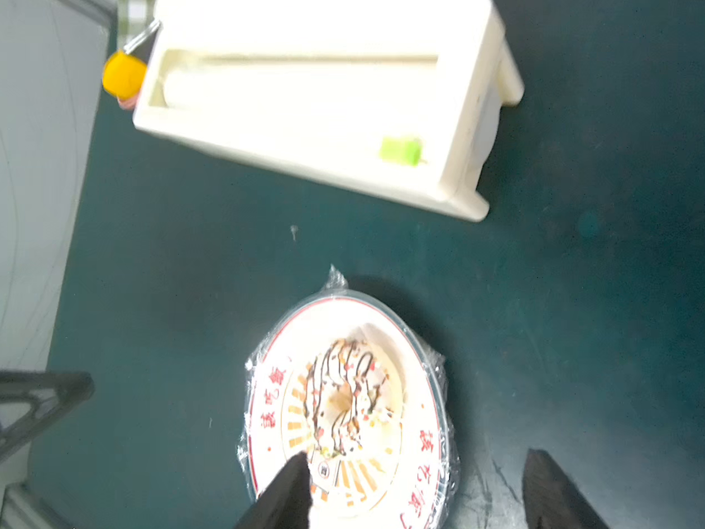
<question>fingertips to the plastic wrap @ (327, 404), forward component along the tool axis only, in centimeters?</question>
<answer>Around 12.3 centimeters</answer>
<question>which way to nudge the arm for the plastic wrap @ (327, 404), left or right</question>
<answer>Left</answer>
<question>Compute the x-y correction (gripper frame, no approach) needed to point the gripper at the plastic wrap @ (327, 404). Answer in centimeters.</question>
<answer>5.5 centimeters left, then 9.9 centimeters down</answer>
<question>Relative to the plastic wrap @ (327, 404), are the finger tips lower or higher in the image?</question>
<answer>Lower</answer>
